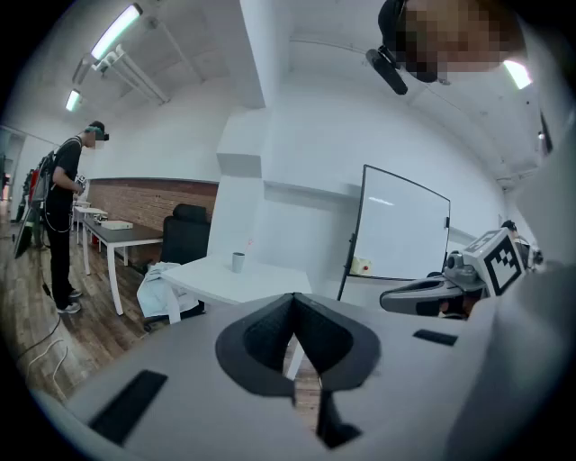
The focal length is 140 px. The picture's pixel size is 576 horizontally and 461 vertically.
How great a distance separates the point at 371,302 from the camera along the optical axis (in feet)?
4.046

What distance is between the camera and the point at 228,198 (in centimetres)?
113.2

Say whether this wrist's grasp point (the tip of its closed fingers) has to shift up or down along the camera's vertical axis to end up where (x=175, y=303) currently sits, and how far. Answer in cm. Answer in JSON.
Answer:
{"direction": "down", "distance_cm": 36.5}

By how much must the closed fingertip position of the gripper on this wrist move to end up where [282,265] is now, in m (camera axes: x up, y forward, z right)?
(-0.308, 1.189, -0.080)

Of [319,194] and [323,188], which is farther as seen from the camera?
[319,194]

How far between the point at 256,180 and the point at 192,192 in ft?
2.826

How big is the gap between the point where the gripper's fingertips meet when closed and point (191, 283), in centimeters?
67.5

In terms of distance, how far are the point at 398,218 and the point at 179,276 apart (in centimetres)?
155.1

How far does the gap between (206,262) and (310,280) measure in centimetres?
95.1

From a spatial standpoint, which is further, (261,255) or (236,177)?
(261,255)

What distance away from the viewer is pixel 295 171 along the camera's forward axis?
114.2 centimetres

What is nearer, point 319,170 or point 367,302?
point 319,170

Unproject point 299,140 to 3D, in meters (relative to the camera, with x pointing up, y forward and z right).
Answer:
(0.833, 1.143, 0.092)

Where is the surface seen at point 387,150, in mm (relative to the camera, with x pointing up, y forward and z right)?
(813, 1124, 1025)

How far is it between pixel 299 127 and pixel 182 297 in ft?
5.525

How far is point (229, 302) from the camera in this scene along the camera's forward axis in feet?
1.690

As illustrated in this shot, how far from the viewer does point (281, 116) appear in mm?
1141

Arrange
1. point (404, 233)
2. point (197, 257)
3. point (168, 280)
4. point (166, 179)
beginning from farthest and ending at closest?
point (166, 179) > point (197, 257) > point (404, 233) > point (168, 280)

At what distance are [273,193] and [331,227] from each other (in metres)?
0.665

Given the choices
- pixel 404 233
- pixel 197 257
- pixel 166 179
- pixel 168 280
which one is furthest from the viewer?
pixel 166 179

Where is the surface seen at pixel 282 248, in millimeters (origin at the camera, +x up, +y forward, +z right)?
(-191, 1300, -71)

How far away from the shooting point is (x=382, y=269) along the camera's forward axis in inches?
37.44

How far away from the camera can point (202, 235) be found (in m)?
1.209

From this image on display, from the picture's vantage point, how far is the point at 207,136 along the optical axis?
1.208m

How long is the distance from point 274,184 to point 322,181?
0.439 m

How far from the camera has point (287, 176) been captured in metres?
1.143

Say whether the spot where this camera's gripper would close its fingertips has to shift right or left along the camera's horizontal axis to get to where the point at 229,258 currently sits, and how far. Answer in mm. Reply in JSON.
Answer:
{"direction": "left", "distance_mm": 501}
